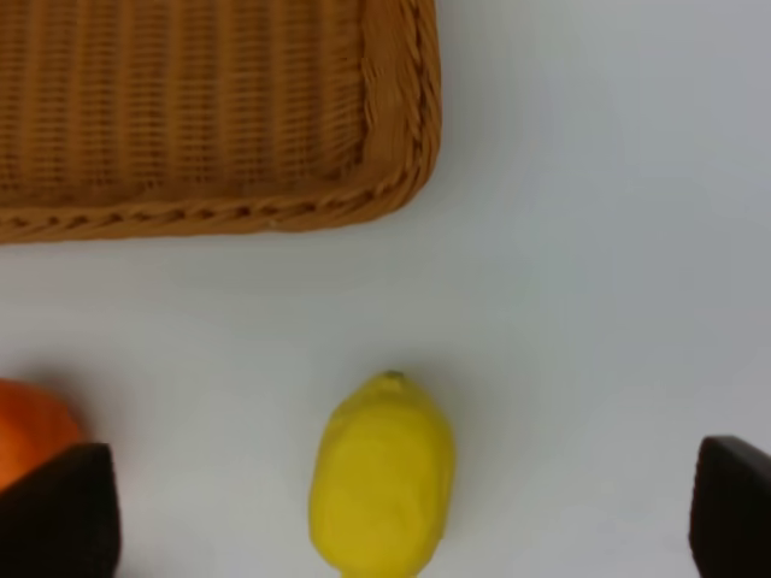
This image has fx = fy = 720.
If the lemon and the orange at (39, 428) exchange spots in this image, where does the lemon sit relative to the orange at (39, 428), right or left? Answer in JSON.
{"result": "left"}

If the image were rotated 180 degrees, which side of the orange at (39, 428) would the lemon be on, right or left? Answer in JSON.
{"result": "left"}

